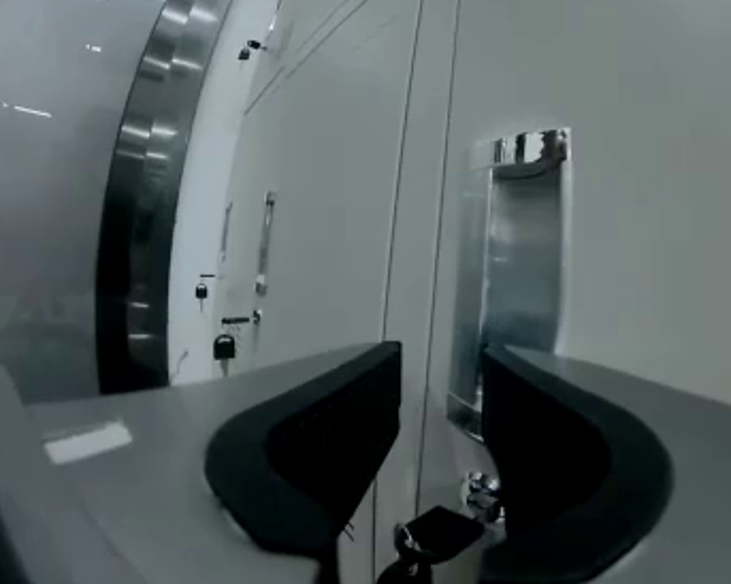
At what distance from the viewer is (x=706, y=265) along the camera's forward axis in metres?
0.05

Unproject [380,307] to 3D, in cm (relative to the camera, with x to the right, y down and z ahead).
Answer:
(0.8, 0.8, 17.3)

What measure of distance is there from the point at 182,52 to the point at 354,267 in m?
0.72

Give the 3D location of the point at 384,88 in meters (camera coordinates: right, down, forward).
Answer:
(0.007, -0.123, 0.172)

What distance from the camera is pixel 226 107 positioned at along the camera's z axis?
0.59 meters

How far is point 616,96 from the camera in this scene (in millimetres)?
66

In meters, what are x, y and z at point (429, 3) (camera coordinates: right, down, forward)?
(0.029, -0.167, 0.137)

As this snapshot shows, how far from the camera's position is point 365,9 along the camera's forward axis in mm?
202

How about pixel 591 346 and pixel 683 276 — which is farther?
pixel 591 346

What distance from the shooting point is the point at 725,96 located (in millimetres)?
39

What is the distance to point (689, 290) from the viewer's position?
0.06 metres

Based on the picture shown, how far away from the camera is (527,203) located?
0.321ft

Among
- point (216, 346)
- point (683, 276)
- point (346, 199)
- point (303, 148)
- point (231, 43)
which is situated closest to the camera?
point (683, 276)

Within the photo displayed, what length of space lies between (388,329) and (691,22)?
0.580 ft

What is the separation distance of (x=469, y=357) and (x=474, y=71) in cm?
12.3

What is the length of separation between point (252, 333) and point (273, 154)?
20.6 centimetres

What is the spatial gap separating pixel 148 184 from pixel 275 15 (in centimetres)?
42.0

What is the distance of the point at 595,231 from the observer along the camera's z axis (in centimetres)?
7.9

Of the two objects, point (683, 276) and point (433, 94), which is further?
point (433, 94)

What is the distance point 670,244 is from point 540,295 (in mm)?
44

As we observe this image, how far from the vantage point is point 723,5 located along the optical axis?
0.03m

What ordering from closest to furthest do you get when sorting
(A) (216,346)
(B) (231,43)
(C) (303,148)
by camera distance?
(C) (303,148)
(A) (216,346)
(B) (231,43)

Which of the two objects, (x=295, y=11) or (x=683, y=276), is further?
(x=295, y=11)
